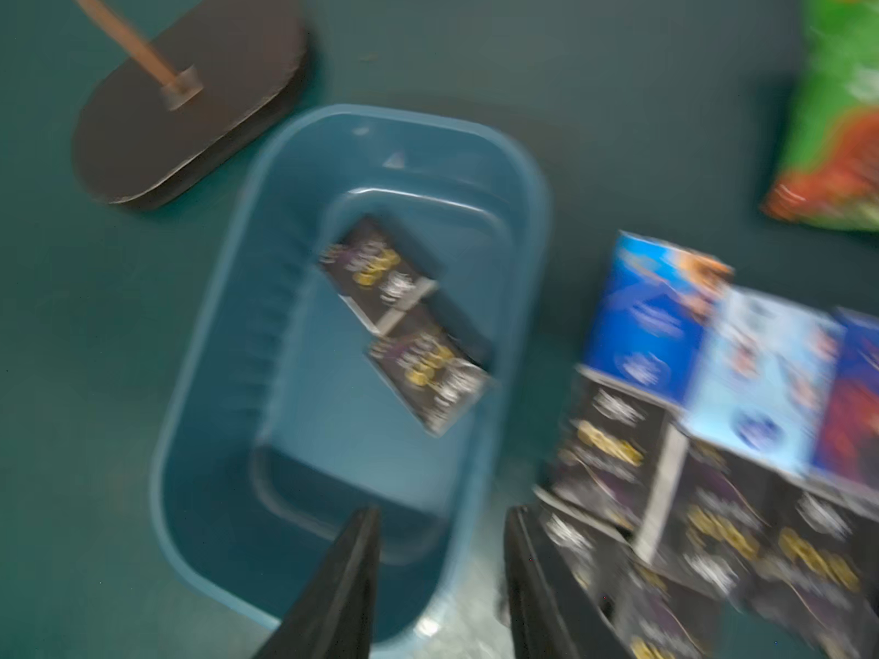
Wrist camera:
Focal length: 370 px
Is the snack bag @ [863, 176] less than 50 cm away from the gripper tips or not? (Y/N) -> Y
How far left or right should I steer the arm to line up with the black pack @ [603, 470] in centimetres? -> right 9.2 cm
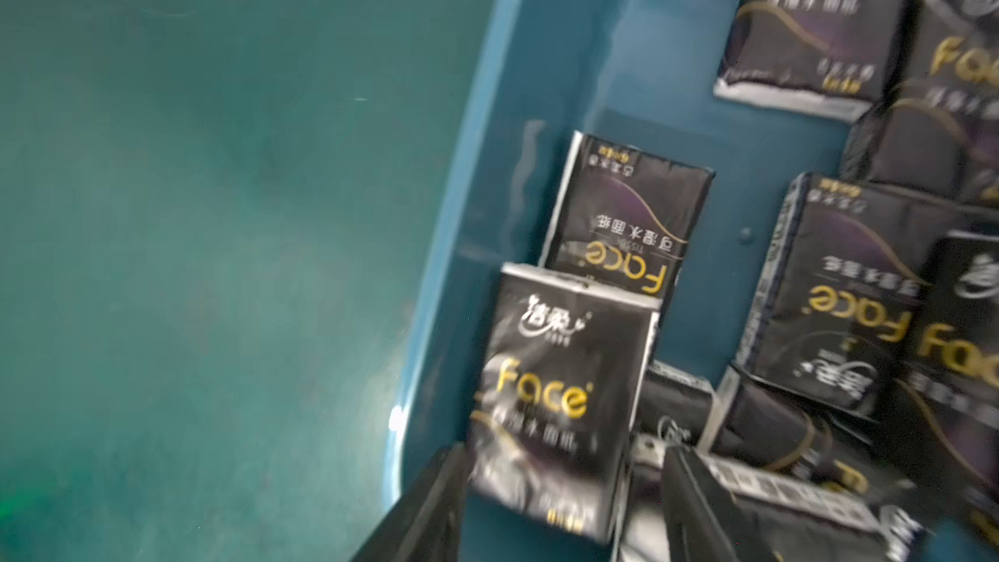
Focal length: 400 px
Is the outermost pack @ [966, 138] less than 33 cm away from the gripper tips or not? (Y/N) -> Y
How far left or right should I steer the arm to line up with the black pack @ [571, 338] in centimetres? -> right 0.6 cm
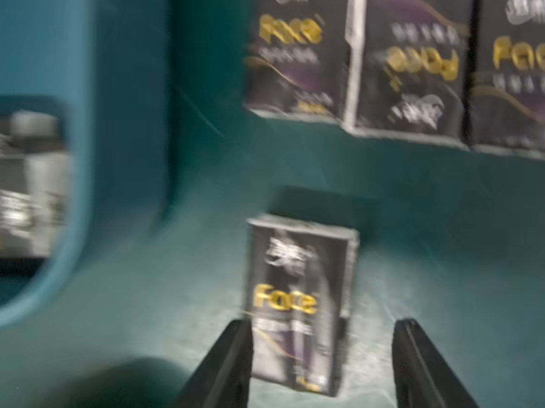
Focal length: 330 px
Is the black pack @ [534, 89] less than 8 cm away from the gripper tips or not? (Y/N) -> N
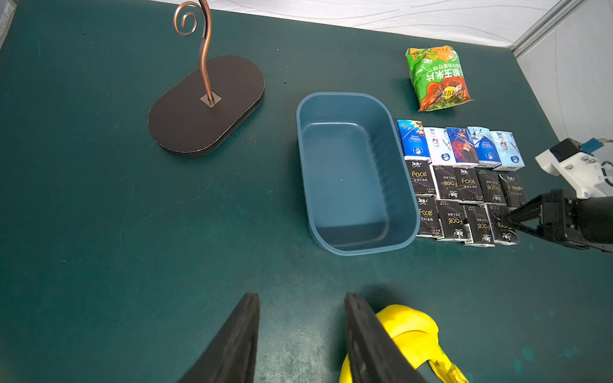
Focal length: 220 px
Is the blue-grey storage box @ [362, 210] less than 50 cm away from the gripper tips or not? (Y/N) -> Y
